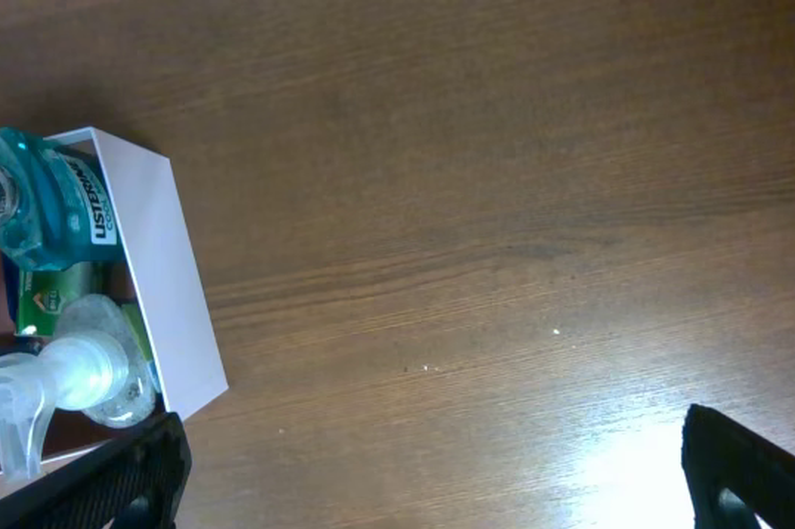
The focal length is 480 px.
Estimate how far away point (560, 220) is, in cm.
38.5
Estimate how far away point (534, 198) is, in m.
0.385
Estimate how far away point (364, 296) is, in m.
0.384
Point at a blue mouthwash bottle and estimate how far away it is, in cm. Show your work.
Pixel: (28, 191)
Edge pixels: (35, 136), (35, 269)
Size in pixels = 269 - 136 = 133 px
Real size ≈ 7.4 cm
Distance from the camera = focal length · real size / size in pixels = 480 · 7.4 / 133 = 26.7 cm
